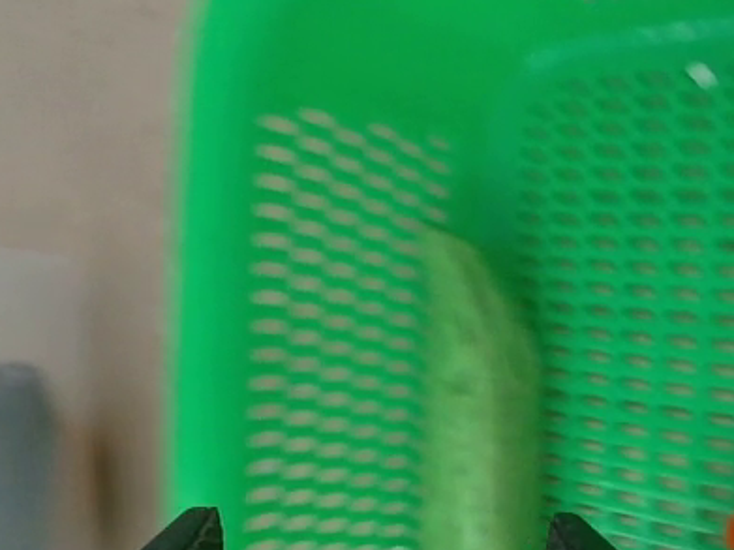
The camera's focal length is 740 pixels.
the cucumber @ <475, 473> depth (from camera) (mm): 204
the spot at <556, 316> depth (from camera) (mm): 225
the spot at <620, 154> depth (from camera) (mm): 214
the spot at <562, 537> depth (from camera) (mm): 84
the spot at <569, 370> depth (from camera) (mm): 222
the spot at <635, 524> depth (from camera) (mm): 210
